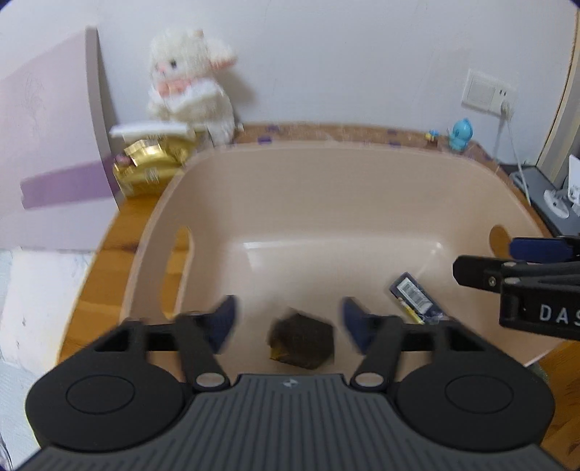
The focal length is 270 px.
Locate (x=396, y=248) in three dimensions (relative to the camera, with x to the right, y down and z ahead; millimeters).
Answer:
(120, 13, 291)

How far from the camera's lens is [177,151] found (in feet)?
1.117

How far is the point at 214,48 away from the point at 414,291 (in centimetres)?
43.9

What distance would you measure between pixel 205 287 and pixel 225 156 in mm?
118

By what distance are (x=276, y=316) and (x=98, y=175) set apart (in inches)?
19.53

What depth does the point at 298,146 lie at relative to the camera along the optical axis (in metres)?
0.226

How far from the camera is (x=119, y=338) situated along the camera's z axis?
7.8 centimetres

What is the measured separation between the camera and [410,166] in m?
0.237

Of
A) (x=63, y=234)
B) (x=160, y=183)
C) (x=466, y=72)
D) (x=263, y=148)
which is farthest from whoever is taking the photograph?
(x=63, y=234)

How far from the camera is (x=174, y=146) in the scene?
0.340m

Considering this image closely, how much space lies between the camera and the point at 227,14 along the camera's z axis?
0.353 m

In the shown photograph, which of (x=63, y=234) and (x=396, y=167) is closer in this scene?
(x=396, y=167)

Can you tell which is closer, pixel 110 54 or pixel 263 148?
pixel 263 148

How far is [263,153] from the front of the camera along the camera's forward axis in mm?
226

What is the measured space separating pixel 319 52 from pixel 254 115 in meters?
0.187

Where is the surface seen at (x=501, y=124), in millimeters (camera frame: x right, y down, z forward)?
(552, -295, 496)

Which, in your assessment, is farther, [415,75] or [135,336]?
[415,75]

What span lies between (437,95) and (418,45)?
12.4 cm

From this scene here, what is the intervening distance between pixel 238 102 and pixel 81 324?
0.476 meters

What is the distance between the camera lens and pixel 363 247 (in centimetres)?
29.1

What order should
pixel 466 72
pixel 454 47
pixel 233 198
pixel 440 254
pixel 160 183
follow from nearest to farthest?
pixel 233 198 → pixel 440 254 → pixel 160 183 → pixel 454 47 → pixel 466 72

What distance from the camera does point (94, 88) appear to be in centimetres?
37.4

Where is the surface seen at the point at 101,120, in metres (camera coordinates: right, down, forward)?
(-0.392, -0.242, 0.422)
